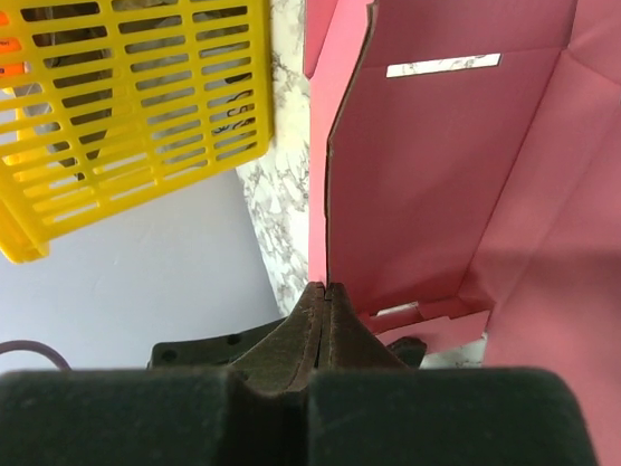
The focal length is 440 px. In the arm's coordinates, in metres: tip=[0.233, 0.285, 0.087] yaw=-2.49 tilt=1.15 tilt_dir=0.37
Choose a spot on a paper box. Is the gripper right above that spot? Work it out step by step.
Paper box: at (494, 195)
Going straight down, the gripper lands at: (499, 237)
Offset right in the picture ≈ -0.005 m
Offset up in the picture ≈ 0.018 m
Picture right, in the arm's axes = (cos(yaw), sin(yaw)) = (cos(-2.49), sin(-2.49)) = (-0.795, -0.606)
Picture up, in the arm's axes = (-sin(yaw), cos(yaw)) = (0.606, -0.795)
Move = offset right × picture right + offset up × picture up = -0.005 × (-0.795, -0.606) + 0.018 × (0.606, -0.795) = (0.015, -0.011) m
New position = tip + move = (0.233, 0.285) + (0.015, -0.011) = (0.248, 0.274) m
Length of the move = √(0.015² + (-0.011)²) = 0.019 m
Lined up (within 0.02 m)? 0.019 < 0.02, so yes
